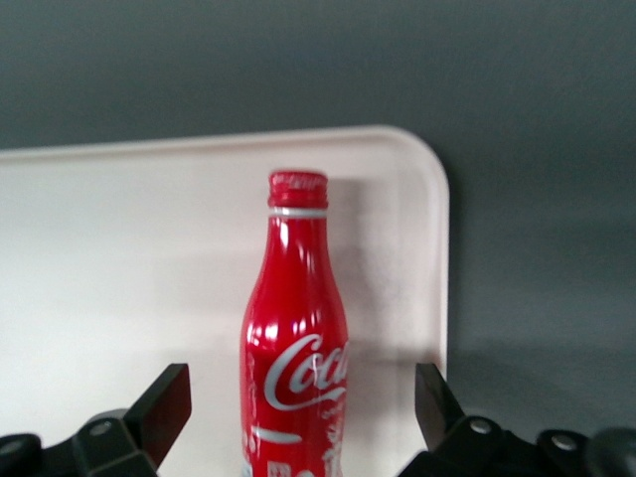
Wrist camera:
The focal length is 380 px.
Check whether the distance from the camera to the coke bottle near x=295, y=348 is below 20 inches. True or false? true
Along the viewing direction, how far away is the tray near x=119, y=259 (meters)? 0.247 meters
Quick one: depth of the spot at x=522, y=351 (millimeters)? 196 millimeters
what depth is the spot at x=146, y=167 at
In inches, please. 9.4 inches
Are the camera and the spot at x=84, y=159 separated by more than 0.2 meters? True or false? true
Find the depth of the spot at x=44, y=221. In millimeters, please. 260 millimeters
